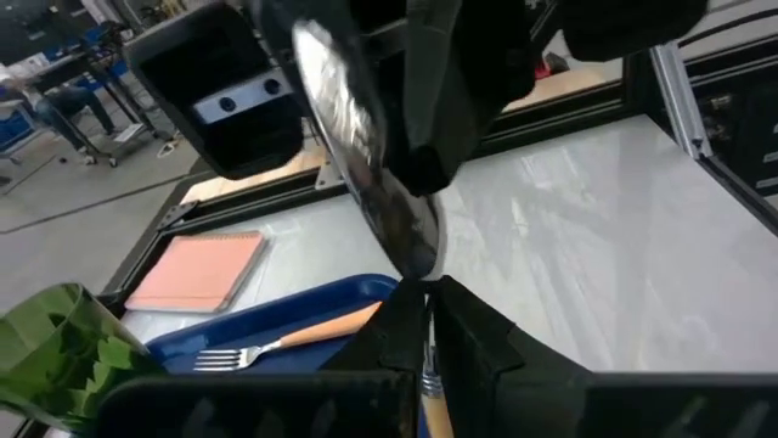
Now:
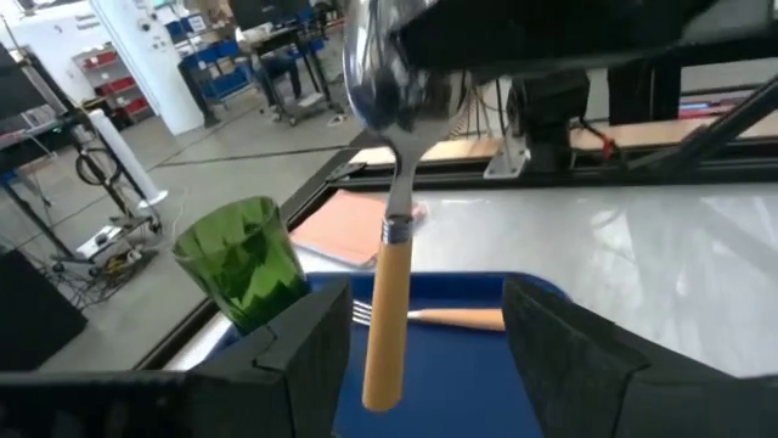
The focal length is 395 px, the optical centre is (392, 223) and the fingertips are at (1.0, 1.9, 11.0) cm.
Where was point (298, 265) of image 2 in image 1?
[133, 342]
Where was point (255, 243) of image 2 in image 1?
[71, 340]
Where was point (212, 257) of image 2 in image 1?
[10, 375]
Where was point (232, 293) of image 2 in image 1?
[59, 406]
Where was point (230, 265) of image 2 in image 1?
[40, 375]
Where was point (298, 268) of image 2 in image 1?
[134, 344]
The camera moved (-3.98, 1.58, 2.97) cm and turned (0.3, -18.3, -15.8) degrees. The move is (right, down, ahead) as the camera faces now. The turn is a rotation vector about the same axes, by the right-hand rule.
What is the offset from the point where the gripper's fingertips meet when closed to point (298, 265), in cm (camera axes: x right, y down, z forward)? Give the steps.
Same point in image 1: (133, 342)
Lens distortion: small, but the point shifts too little to triangulate reliably
Depth ≈ 34.9 cm
Right of the camera = (x - centre x) × depth / focal length = (298 - 392) × 34.9 / 395 = -8.3 cm
Down from the camera = (y - centre y) × depth / focal length = (265 - 223) × 34.9 / 395 = 3.7 cm
Offset = (right, down, depth) - fingertips = (-8.3, 3.7, 34.9) - (1.0, 1.9, 11.0) = (-9.3, 1.8, 23.9) cm
If I closed now, would that point be between the fingertips? no
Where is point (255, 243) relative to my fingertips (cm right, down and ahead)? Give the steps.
Same point in image 1: (71, 340)
Lens distortion: small, but the point shifts too little to triangulate reliably
Depth ≈ 30.7 cm
Right of the camera = (x - centre x) × depth / focal length = (255 - 392) × 30.7 / 395 = -10.6 cm
Down from the camera = (y - centre y) × depth / focal length = (243 - 223) × 30.7 / 395 = 1.6 cm
Offset = (right, down, depth) - fingertips = (-10.6, 1.6, 30.7) - (1.0, 1.9, 11.0) = (-11.6, -0.3, 19.7) cm
If I closed now, would that point be between the fingertips? no
